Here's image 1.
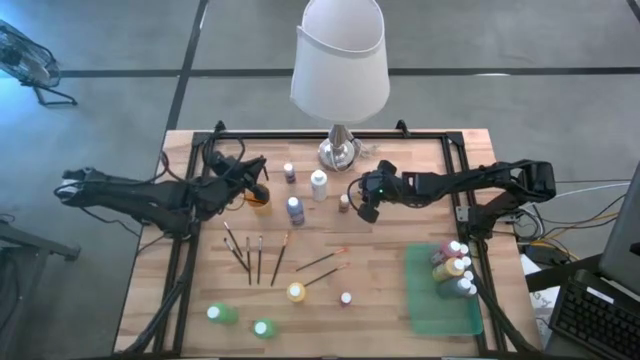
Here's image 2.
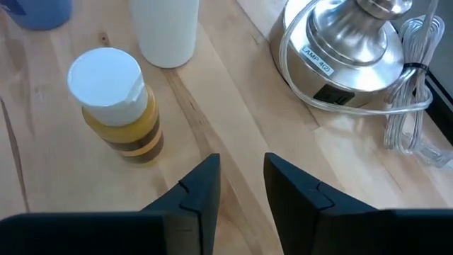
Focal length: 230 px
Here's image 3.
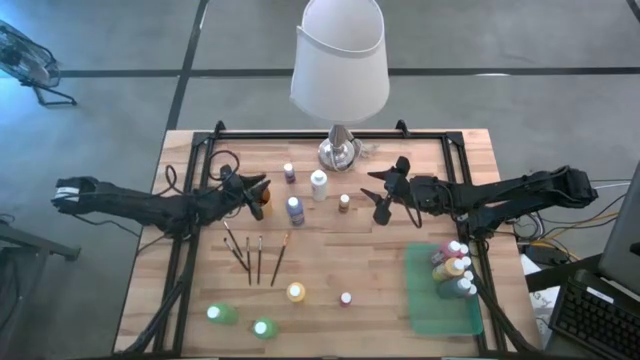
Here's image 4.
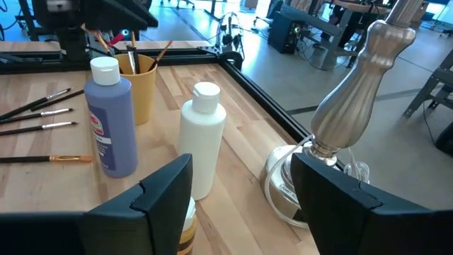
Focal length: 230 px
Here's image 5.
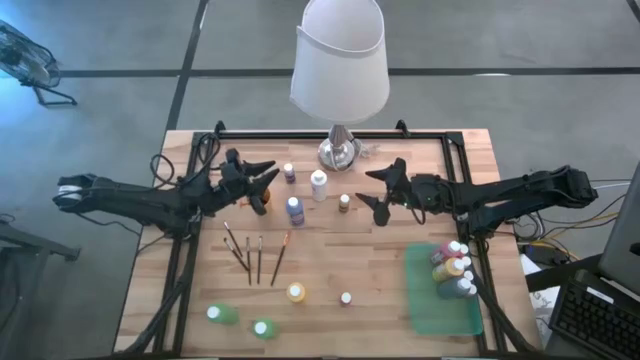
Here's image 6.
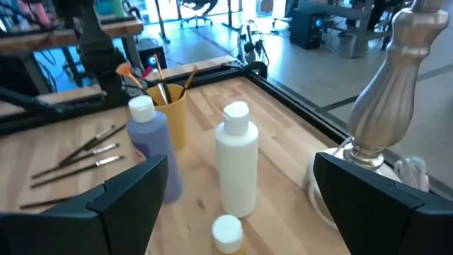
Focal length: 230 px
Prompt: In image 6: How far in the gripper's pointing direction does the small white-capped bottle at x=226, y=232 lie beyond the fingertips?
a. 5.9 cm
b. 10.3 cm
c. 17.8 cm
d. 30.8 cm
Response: a.

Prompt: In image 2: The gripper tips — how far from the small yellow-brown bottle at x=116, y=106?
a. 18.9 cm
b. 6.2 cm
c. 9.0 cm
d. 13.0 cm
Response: b.

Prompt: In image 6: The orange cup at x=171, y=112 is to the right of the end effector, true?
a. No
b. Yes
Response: a.

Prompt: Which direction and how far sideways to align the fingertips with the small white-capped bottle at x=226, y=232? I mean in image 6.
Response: left 1.0 cm

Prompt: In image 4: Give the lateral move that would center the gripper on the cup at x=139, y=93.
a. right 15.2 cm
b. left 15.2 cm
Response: b.

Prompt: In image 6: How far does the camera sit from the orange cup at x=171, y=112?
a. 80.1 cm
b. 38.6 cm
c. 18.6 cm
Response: b.

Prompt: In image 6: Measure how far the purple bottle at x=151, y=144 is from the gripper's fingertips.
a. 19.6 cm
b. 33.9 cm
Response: a.

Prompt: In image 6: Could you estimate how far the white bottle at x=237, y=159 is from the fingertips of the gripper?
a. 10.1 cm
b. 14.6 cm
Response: b.

